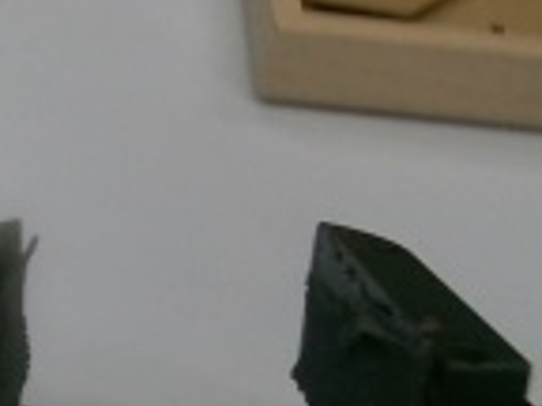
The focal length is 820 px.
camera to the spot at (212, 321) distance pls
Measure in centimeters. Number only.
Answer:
19.7
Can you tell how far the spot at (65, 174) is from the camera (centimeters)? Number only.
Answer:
22.0
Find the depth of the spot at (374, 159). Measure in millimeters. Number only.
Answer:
256
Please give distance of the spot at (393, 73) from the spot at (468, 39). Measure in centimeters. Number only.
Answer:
2.2
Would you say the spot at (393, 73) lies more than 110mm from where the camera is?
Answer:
Yes.
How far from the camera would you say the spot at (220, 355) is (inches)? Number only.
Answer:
7.5
